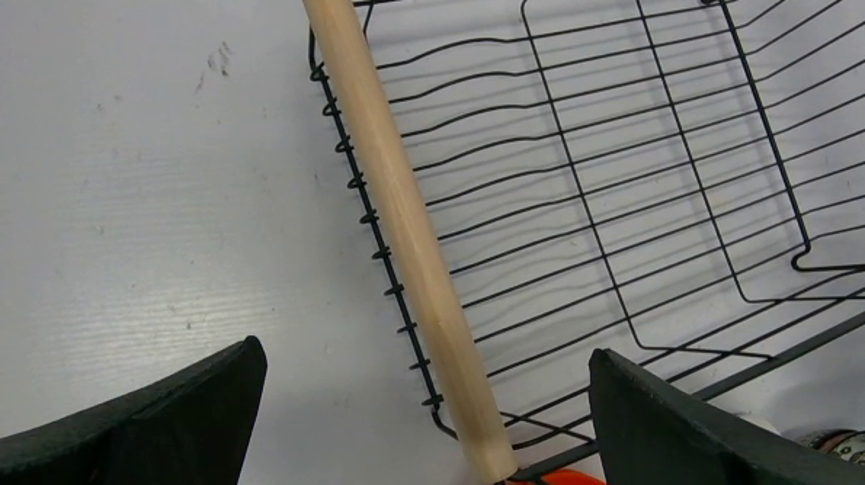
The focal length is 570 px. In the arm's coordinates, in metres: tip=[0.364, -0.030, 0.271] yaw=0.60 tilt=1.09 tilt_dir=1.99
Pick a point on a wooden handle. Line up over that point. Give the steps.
Wooden handle: at (441, 323)
Where the gripper would land: (323, 380)
Offset right in the image ~ 0.023 m
Offset up in the image ~ 0.017 m
Image right, in the arm's axes = (cos(yaw), sin(yaw)) = (cos(0.60), sin(0.60)) = (0.825, 0.565)
Image up, in the arm's axes = (-sin(yaw), cos(yaw)) = (-0.565, 0.825)
Move = offset right * image right + offset up * image up = 0.023 * (0.825, 0.565) + 0.017 * (-0.565, 0.825) = (0.009, 0.027) m
Target = tip + move = (0.364, -0.030) + (0.009, 0.027) = (0.373, -0.003) m
Distance to move = sqrt(0.009**2 + 0.027**2) = 0.028 m
Lined up already (within 0.02 m)? 0.028 >= 0.02, so no
